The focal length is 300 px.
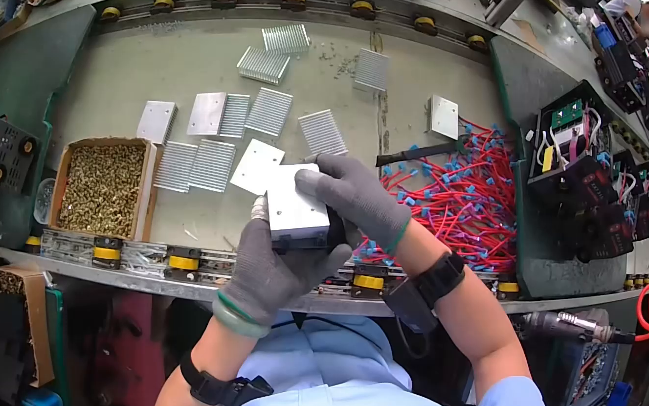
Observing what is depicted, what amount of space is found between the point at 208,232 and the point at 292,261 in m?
0.22

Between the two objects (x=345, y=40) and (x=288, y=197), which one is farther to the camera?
(x=345, y=40)

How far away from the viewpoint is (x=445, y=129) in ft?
1.79

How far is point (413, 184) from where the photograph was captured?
54.1 cm

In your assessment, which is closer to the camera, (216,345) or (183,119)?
(216,345)

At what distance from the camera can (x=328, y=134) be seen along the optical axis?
51.8 centimetres

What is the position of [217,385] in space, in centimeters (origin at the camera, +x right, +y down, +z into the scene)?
(-10.9, 19.6, 26.3)

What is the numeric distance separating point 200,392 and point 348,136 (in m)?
0.46

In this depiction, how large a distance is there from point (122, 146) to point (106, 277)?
248mm

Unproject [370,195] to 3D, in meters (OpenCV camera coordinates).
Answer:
(0.048, -0.008, 0.310)

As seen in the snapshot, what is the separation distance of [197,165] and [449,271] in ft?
1.36

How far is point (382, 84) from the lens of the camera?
0.55 metres

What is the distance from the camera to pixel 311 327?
49.0cm

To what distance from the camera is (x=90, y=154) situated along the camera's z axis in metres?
0.44

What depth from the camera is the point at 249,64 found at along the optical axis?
506 mm

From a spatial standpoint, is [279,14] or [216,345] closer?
[216,345]

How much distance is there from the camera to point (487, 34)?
1.912ft

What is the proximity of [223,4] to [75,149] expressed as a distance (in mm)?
434

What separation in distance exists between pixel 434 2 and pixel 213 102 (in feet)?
1.78

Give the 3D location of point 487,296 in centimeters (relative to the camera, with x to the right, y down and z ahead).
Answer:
(18.3, 9.5, 28.4)

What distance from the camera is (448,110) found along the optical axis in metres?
0.56
